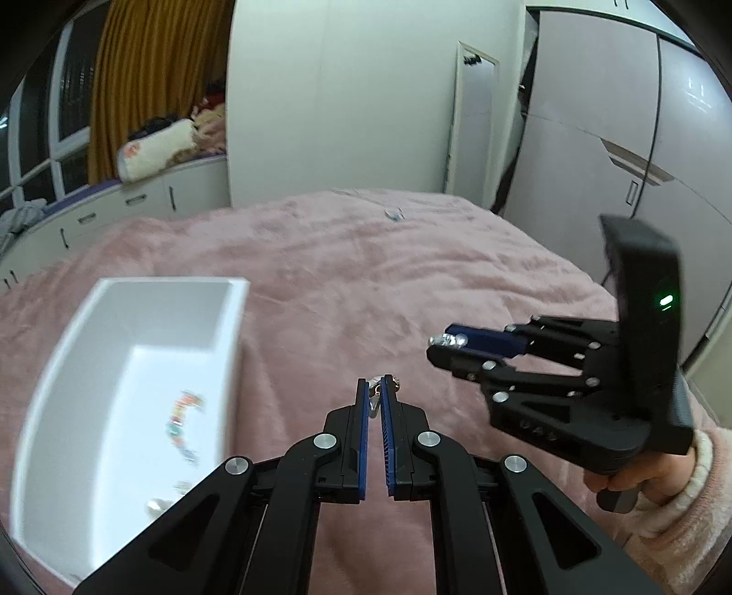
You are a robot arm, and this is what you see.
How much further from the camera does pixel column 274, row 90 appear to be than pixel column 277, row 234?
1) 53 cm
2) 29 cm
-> 2
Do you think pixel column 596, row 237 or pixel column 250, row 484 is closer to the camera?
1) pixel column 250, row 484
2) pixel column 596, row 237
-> 1
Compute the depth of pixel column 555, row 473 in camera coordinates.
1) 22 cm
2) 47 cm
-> 1
